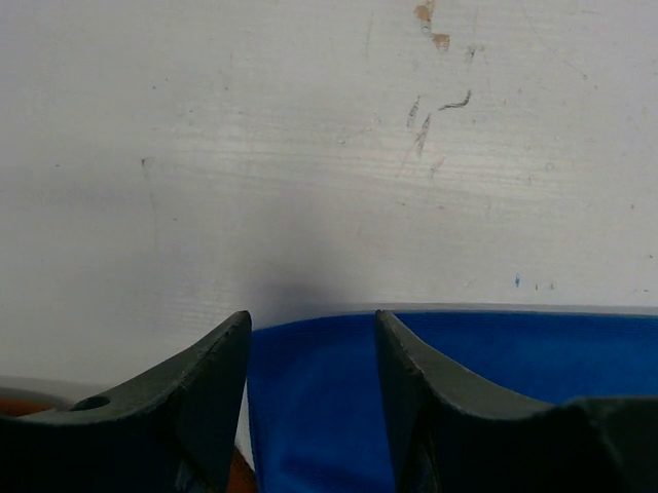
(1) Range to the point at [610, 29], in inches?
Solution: 7.1in.
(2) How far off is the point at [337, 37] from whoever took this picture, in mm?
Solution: 174mm.
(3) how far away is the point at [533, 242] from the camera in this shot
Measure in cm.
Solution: 19.4cm.
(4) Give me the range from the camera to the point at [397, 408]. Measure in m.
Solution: 0.103m.
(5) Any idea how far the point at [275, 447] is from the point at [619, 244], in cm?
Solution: 19.9cm.
